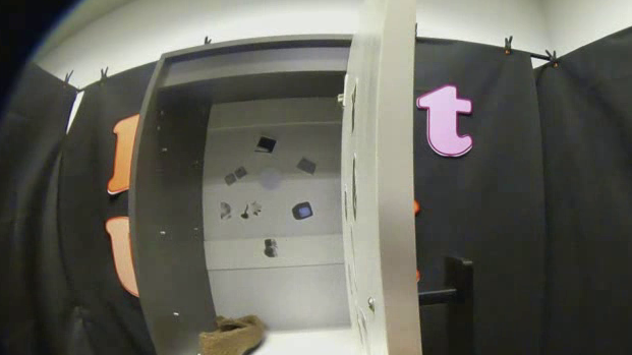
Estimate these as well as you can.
From where this photo was taken, how far away is the brown fuzzy shoe at (x=230, y=342)? A rough figure will do. Say it as you would aloud. -> fifty-one centimetres
From this vantage point, how far off is the surface at (x=535, y=324)? A rough figure will do. Say it as you would aloud. -> seventy-eight centimetres
Estimate depth: the surface at (x=244, y=41). A rough figure will do. Say it as you would aloud. -> fifty-three centimetres
Could you check which is nearer to the camera, the surface at (x=495, y=46) or the surface at (x=240, y=71)? -> the surface at (x=240, y=71)
From the camera, how far is the surface at (x=341, y=23)? A rough figure will do. Say it as you would aloud. -> one hundred ten centimetres
I need to know: is the surface at (x=590, y=250) over 50 centimetres from the camera? Answer yes or no. -> yes
